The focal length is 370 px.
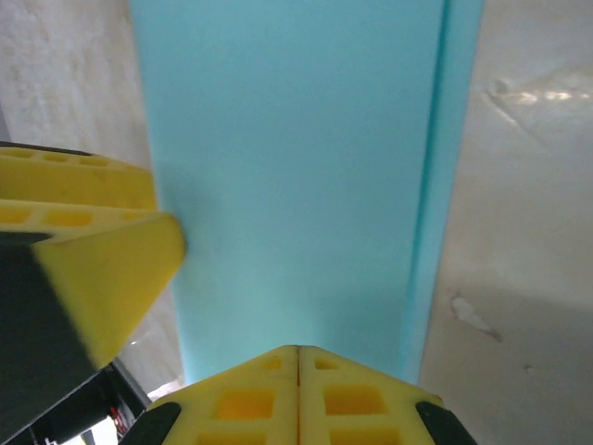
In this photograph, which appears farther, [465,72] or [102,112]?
[102,112]

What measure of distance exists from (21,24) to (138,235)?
0.32 m

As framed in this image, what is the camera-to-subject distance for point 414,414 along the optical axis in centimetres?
6.0

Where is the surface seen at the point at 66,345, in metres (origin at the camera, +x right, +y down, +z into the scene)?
(-0.052, 0.027, 0.082)

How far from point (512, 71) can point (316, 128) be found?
0.148 feet

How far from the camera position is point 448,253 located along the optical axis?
0.08 meters

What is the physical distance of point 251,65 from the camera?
101 millimetres

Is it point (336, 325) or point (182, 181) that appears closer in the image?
point (336, 325)

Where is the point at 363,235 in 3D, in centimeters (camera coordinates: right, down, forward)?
(1.7, 0.2, 9.3)

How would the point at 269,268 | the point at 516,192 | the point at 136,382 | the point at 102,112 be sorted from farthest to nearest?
the point at 136,382 > the point at 102,112 > the point at 269,268 > the point at 516,192

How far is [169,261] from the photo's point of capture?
105mm

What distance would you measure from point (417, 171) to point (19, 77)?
42.4 cm

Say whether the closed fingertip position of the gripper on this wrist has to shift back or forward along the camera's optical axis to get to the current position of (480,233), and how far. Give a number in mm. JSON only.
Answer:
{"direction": "back", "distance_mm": 21}

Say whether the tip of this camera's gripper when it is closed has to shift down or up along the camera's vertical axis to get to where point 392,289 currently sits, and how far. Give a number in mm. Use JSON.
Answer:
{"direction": "up", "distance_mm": 19}

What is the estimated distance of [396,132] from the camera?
0.08 meters

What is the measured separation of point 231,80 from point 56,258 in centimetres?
6.6

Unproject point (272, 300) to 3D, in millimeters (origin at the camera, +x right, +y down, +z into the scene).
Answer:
(-8, 25, 124)

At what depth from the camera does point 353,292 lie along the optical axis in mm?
100

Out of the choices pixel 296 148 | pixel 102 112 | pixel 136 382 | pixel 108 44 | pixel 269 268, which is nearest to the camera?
pixel 296 148

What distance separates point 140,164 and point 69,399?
0.32m

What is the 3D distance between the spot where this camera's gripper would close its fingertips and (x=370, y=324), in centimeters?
2.2

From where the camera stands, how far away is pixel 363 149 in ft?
0.28

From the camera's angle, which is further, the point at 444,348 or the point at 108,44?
the point at 108,44

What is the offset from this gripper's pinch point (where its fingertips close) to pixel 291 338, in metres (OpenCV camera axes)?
(-0.002, 0.003, 0.030)

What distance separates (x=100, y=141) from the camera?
0.23m

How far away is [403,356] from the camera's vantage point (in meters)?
0.09

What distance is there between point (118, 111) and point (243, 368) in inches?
6.65
